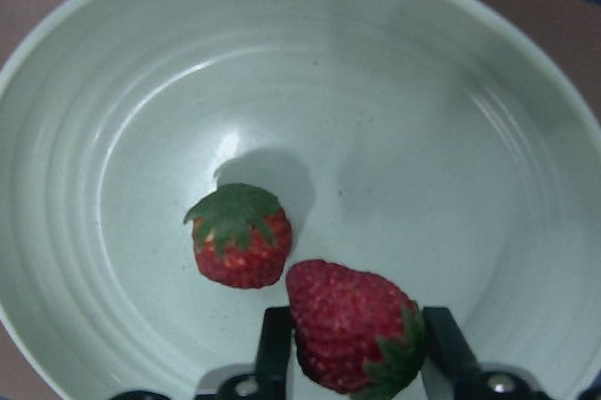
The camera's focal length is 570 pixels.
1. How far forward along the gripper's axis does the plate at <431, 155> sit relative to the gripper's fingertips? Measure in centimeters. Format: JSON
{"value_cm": 2}
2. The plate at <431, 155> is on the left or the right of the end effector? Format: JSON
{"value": "right"}
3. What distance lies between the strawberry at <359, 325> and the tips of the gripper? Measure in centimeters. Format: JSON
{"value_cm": 2}
